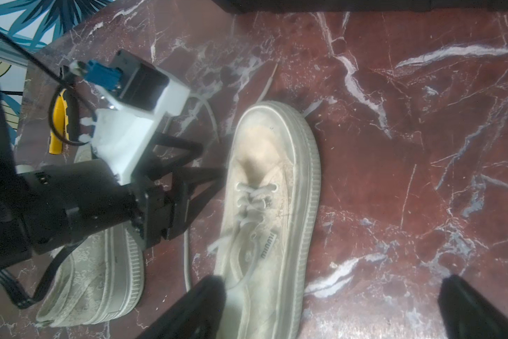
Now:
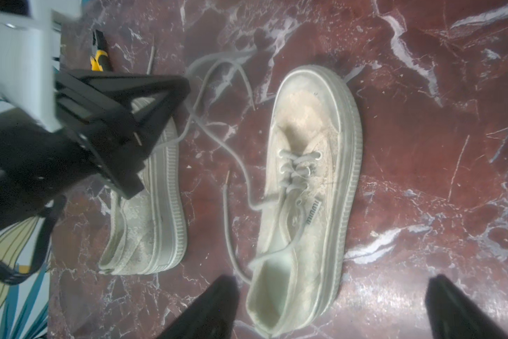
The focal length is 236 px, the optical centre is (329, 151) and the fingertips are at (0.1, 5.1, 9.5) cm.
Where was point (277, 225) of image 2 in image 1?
[229, 260]
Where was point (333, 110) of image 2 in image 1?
[288, 143]
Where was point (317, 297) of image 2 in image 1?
[273, 337]
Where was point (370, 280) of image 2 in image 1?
[330, 315]
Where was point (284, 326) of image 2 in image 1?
out of view
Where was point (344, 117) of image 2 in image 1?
[299, 150]
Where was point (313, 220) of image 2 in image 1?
[268, 253]
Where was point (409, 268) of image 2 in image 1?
[367, 299]
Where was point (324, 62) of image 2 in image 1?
[284, 98]
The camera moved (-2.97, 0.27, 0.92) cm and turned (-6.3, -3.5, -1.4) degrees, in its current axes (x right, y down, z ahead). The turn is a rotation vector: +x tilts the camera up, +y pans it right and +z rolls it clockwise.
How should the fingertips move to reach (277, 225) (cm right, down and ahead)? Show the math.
Same point in image 1: (229, 260)
Lens distortion: small
Corrected for the turn = (229, 260) rotated by (6.3, 3.5, 1.4) degrees = (247, 226)
Parallax in x = 247 - 277 = -30 px
Pixels from centre = 247 - 329 = -82 px
Depth = (focal length × move right - pixels from centre × move ahead) / parallax = (236 × (-2.97) - (-82) × 0.92) / (-30) = (-700.92 - (-75.44)) / (-30) = -625.48 / (-30) = 20.8 cm
Right of the camera ≈ -4.6 cm
Down from the camera ≈ 6.0 cm
From the fingertips = (right, down, depth) - fingertips = (-4.6, 6.0, 20.8) - (0.1, 5.1, 9.5) = (-4.7, 0.9, 11.3) cm
Between the fingers? no
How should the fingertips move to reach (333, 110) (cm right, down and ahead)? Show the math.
Same point in image 1: (288, 143)
Lens distortion: small
Corrected for the turn = (288, 143) rotated by (6.3, 3.5, 1.4) degrees = (303, 116)
Parallax in x = 303 - 333 = -30 px
Pixels from centre = 303 - 329 = -26 px
Depth = (focal length × move right - pixels from centre × move ahead) / parallax = (236 × (-2.97) - (-26) × 0.92) / (-30) = (-700.92 - (-23.92)) / (-30) = -677 / (-30) = 22.6 cm
Right of the camera ≈ 0.3 cm
Down from the camera ≈ -3.7 cm
From the fingertips = (right, down, depth) - fingertips = (0.3, -3.7, 22.6) - (0.1, 5.1, 9.5) = (0.2, -8.8, 13.1) cm
Between the fingers? no
